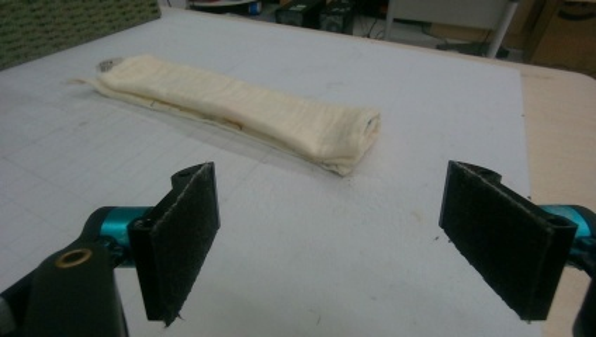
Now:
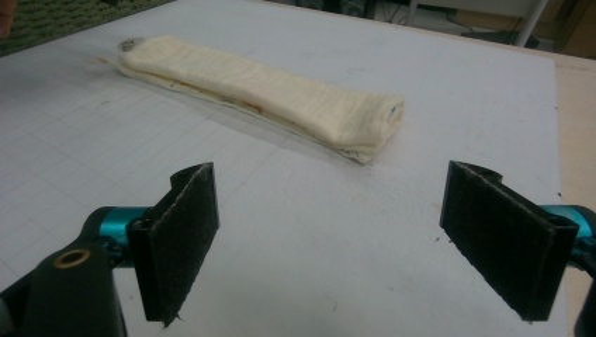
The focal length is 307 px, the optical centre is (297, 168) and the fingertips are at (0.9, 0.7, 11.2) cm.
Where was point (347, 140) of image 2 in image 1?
[326, 153]
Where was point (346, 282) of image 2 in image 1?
[329, 294]
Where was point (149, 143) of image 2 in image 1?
[129, 163]
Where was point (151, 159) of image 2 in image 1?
[131, 179]
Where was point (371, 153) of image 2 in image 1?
[350, 165]
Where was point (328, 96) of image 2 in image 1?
[307, 110]
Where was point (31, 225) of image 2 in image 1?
[4, 253]
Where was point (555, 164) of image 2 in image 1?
[525, 169]
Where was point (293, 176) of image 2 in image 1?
[274, 190]
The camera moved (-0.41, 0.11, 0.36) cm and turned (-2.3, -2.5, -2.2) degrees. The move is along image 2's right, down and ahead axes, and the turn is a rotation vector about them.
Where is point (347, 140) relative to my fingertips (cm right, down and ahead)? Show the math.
Match in image 1: (326, 153)
Lens distortion: small
Without the rotation = (326, 153) rotated by (2.3, 2.5, 2.2) degrees = (340, 142)
Parallax in x = 340 − 347 = -7 px, too small to triangulate
Estimated depth ≈ 23.1 cm
Right of the camera = (x − centre x) × depth / focal length = (347 − 297) × 23.1 / 307 = 3.8 cm
Down from the camera = (y − centre y) × depth / focal length = (140 − 168) × 23.1 / 307 = -2.1 cm
From the fingertips = (right, down, depth) − fingertips = (3.8, -2.1, 23.1) − (0.9, 0.7, 11.2) = (2.9, -2.8, 11.9) cm
Would the fingertips close on that exact spot? no
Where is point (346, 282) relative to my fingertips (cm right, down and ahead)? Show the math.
Match in image 1: (329, 294)
Lens distortion: small
Without the rotation = (329, 294) rotated by (2.3, 2.5, 2.2) degrees = (337, 282)
Parallax in x = 337 − 346 = -9 px, too small to triangulate
Estimated depth ≈ 16.6 cm
Right of the camera = (x − centre x) × depth / focal length = (346 − 297) × 16.6 / 307 = 2.6 cm
Down from the camera = (y − centre y) × depth / focal length = (282 − 168) × 16.6 / 307 = 6.2 cm
From the fingertips = (right, down, depth) − fingertips = (2.6, 6.2, 16.6) − (0.9, 0.7, 11.2) = (1.7, 5.5, 5.4) cm
Would the fingertips close on that exact spot? no
